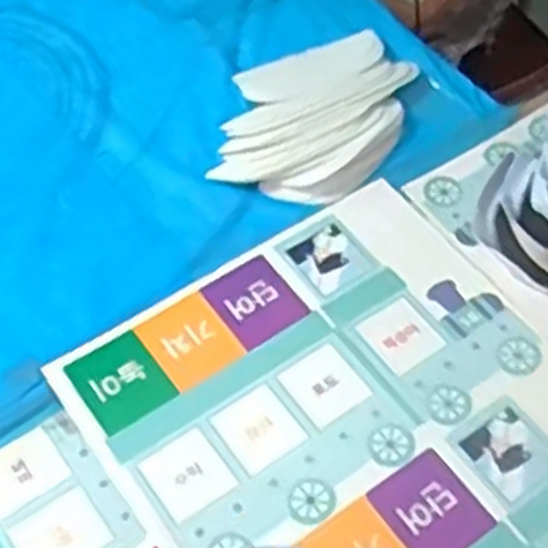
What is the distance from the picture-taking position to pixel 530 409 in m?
0.854

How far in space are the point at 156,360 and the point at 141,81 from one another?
38.7cm

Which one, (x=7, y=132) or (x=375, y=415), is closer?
(x=375, y=415)

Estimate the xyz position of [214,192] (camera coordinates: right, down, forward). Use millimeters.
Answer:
(-61, -85, 1030)

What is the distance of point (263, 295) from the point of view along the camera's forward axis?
94.8 cm

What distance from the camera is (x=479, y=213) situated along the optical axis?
0.992m

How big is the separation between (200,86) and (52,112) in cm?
16.7

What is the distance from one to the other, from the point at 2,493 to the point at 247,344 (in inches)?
9.61

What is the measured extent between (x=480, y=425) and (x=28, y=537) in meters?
0.389

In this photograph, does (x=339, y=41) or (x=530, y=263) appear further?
(x=339, y=41)

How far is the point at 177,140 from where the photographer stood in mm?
1085

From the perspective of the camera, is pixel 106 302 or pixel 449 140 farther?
pixel 449 140

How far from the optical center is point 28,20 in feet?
4.021

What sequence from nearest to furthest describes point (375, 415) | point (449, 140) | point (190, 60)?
1. point (375, 415)
2. point (449, 140)
3. point (190, 60)

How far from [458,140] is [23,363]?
0.500m

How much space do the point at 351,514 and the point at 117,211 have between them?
0.409 meters

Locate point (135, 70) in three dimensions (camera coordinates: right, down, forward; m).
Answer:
(-0.161, -0.237, 1.163)

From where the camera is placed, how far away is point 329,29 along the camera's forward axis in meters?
1.199

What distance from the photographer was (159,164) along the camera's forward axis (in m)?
1.065

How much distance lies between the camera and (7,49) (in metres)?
1.194

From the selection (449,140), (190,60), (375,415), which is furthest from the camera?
(190,60)

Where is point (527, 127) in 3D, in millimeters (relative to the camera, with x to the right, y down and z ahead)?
(276, -160, 1051)

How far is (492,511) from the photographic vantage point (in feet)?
2.627
